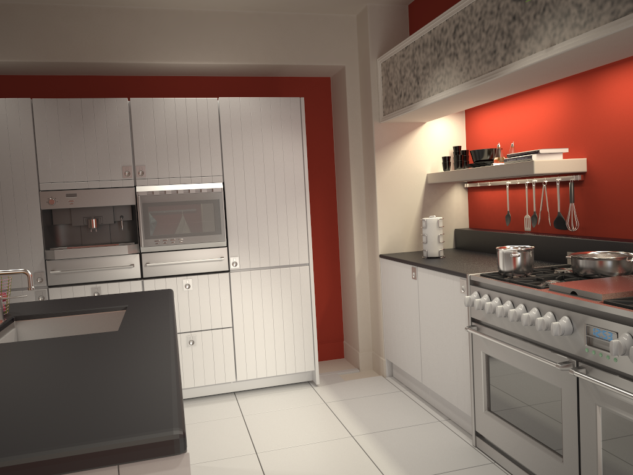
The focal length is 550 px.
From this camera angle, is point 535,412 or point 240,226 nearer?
point 535,412

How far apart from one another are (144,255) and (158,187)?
19.7 inches

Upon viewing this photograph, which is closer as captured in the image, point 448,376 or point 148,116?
point 448,376

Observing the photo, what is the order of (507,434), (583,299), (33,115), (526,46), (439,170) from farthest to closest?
1. (439,170)
2. (33,115)
3. (507,434)
4. (526,46)
5. (583,299)

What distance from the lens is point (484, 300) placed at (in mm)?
2925

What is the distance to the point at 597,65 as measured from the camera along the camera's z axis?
270cm

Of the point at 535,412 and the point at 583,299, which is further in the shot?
the point at 535,412

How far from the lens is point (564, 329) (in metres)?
2.33

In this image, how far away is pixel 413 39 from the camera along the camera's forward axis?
3747 millimetres

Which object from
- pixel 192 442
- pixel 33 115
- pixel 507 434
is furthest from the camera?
pixel 33 115

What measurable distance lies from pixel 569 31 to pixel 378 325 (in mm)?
2824

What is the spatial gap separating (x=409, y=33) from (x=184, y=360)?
10.2 ft

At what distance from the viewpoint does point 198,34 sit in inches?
168

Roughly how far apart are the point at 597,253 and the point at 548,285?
0.44 meters

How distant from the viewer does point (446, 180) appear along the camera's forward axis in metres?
4.23

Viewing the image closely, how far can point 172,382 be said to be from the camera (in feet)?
4.72

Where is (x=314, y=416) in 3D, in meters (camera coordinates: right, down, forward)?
(-0.01, 1.25, 3.77)

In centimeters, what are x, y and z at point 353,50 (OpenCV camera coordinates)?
(31, -154, 460)

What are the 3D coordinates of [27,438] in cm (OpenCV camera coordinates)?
(-60, 42, 113)

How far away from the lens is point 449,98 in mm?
3423

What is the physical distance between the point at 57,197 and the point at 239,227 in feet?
4.18

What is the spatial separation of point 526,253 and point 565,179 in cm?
83

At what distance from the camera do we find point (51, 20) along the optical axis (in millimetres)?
3986
